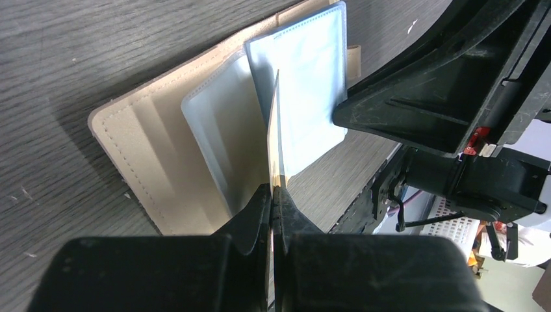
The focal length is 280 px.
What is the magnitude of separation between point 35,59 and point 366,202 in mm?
344

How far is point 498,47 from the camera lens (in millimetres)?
145

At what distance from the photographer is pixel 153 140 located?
11.3 cm

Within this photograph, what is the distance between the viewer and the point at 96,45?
91 millimetres

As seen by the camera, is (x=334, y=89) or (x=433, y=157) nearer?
(x=334, y=89)

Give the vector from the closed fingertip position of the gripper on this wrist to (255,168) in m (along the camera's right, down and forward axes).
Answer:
(-0.009, -0.011, 0.017)

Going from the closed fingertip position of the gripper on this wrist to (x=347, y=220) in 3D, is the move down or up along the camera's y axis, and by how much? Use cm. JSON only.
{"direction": "down", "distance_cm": 5.5}

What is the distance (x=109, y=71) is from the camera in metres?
0.096

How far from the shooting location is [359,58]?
22.1cm

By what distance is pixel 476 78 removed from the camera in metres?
0.156

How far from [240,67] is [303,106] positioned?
0.167ft

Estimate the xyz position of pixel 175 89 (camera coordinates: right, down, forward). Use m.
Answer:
(-0.041, -0.027, 0.114)

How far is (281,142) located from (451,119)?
0.103 meters

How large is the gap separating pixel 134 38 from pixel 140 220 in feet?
0.244

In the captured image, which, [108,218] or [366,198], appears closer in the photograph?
[108,218]

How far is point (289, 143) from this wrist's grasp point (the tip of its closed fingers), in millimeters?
40

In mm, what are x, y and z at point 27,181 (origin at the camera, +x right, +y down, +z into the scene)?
(-79, 8, 88)

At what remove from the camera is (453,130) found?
0.574 feet

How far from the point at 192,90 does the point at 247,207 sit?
56 mm

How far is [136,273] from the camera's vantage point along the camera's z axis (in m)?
0.031

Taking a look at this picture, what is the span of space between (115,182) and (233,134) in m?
0.059

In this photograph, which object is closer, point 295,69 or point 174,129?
point 174,129

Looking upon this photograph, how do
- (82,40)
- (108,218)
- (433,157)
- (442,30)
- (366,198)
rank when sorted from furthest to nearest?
1. (433,157)
2. (366,198)
3. (442,30)
4. (108,218)
5. (82,40)

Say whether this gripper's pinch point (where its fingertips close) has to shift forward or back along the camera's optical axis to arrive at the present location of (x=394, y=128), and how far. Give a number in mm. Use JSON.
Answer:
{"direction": "forward", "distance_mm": 39}

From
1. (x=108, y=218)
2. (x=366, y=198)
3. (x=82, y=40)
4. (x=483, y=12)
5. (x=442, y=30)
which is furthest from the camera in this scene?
(x=366, y=198)

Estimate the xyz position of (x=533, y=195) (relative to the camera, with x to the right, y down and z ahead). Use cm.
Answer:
(28.1, 4.3, 30.3)

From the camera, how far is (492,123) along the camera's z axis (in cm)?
16.3
